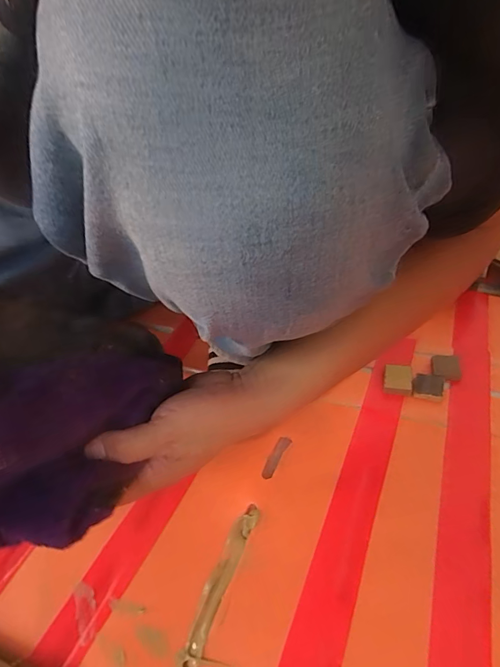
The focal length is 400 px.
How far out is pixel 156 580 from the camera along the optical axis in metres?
0.330

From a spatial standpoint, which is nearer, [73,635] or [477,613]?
[477,613]

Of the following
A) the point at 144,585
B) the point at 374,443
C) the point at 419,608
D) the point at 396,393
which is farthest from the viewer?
the point at 396,393

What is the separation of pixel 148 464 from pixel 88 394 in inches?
2.89

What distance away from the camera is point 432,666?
0.815ft

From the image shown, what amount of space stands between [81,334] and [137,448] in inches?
4.40

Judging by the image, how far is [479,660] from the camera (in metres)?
0.244

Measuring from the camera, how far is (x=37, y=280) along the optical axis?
45.9 centimetres

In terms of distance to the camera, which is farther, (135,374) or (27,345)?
(27,345)

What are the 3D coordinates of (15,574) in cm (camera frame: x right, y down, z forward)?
(-21.1, 21.9, 34.9)

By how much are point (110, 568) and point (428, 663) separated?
10.76 inches

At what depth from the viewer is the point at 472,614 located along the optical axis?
0.267 meters

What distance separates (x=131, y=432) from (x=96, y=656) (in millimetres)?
182

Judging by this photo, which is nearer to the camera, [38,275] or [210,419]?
[210,419]

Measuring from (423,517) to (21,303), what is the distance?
1.242 ft

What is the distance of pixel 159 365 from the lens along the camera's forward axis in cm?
29.8

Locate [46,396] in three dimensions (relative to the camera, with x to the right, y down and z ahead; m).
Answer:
(-0.123, 0.041, 0.249)

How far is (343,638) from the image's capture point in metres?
0.272

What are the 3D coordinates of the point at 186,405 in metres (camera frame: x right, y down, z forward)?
(-0.045, 0.054, 0.283)

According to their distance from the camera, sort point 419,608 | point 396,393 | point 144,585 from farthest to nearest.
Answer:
point 396,393
point 144,585
point 419,608

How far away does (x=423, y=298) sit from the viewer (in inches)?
11.89

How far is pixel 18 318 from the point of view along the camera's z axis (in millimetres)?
316

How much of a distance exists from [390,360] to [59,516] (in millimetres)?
397
